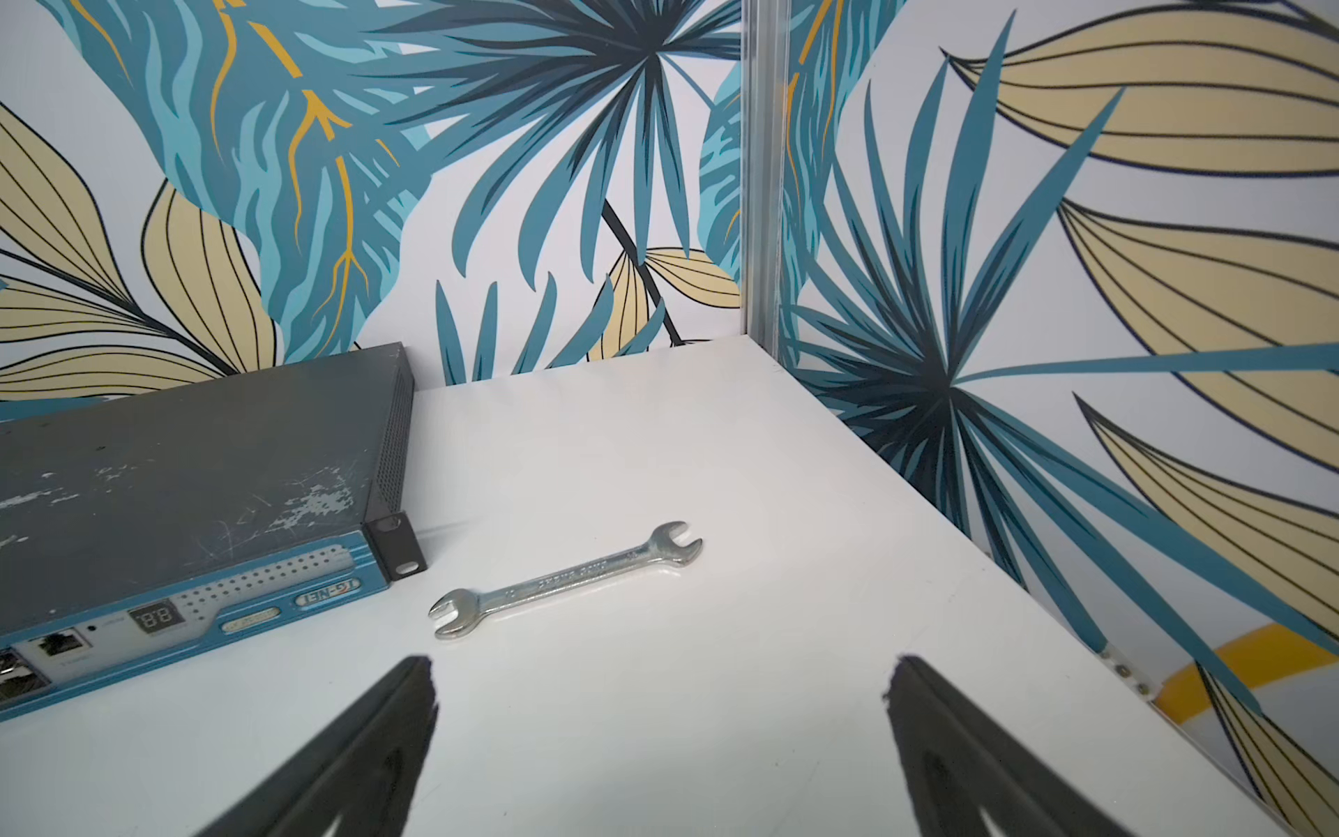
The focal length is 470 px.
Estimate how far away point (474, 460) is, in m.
0.37
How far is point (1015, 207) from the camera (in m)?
0.25
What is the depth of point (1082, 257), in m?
0.23
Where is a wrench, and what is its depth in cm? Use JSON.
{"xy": [471, 605], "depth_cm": 25.2}
